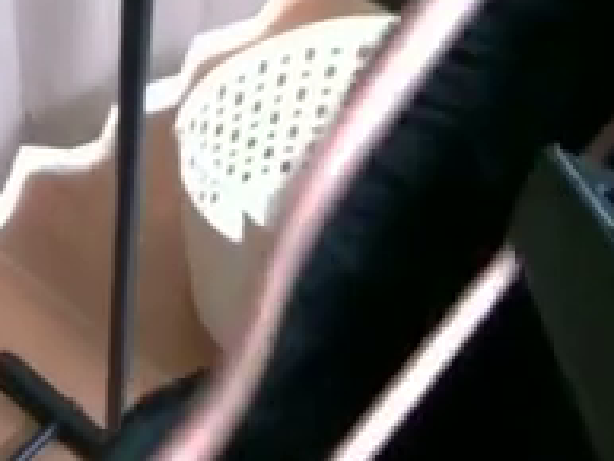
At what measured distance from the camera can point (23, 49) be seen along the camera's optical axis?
3.789ft

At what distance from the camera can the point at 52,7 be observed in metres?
1.151

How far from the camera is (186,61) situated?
1434 millimetres

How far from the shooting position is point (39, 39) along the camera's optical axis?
1165mm

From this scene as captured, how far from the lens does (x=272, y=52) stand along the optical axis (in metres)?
1.328

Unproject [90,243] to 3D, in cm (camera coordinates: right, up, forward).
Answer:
(-33.7, -2.0, 157.1)

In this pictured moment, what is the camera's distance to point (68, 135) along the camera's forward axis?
4.328ft

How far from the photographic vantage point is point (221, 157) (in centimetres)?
132.7

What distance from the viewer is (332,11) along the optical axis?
164.4cm

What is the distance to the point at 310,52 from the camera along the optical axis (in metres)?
1.360
